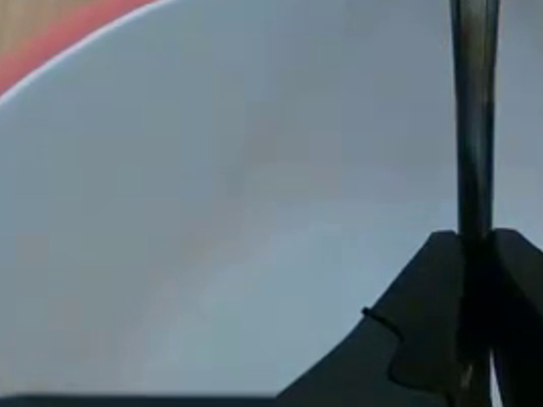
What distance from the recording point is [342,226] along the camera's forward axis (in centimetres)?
16.0

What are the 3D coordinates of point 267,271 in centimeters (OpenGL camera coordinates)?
(0.0, -1.6, -15.9)

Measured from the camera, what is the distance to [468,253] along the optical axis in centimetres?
9.6

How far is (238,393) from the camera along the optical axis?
0.147m

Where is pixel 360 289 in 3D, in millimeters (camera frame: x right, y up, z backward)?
(21, -20, -152)

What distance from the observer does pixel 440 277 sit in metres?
0.084

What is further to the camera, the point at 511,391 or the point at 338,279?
the point at 338,279

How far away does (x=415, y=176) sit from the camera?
157 millimetres

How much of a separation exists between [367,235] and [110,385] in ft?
0.209

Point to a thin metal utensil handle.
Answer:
[472, 19]

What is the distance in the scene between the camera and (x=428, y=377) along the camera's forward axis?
60mm

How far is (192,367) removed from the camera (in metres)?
0.151

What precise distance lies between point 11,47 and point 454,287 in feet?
0.566

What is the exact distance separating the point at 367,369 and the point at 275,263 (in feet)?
0.317

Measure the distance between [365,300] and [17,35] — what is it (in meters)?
0.135

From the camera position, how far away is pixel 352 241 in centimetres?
15.8
